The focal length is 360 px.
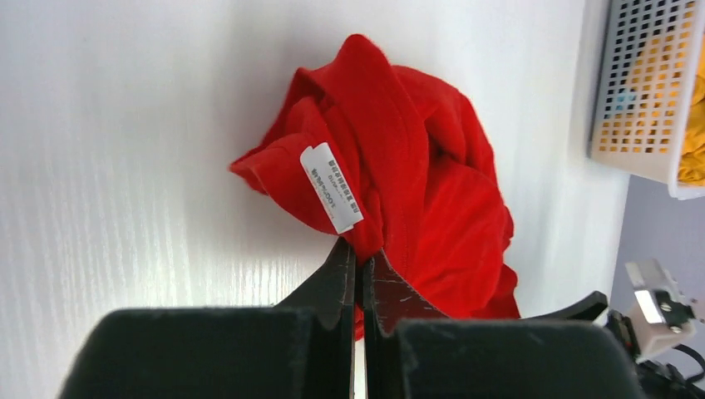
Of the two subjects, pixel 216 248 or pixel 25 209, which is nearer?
pixel 25 209

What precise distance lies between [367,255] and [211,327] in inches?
3.45

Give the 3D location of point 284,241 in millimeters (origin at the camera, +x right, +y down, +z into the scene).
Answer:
(-48, 28, 236)

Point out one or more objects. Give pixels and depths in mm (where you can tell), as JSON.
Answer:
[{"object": "basket", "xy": [641, 91], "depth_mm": 426}, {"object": "white label", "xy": [331, 186], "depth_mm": 117}, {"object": "red t-shirt", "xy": [424, 191]}]

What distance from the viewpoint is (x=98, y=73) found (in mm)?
165

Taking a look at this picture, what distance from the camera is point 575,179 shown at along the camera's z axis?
1.618 feet

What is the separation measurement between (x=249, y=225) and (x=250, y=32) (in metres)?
0.113

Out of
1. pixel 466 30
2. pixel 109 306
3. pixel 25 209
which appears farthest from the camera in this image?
pixel 466 30

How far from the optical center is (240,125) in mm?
208

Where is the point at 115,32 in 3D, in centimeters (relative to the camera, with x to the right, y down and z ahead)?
(-11.4, -7.8, 16.6)

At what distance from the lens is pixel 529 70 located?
38.2 cm

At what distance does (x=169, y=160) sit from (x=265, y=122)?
0.058 metres

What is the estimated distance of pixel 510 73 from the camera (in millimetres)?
362

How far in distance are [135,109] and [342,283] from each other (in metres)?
0.149

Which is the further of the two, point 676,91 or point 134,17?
point 676,91

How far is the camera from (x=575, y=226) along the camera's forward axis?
51.8cm

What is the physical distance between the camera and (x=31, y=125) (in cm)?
15.4

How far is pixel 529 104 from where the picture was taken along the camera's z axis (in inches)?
15.37
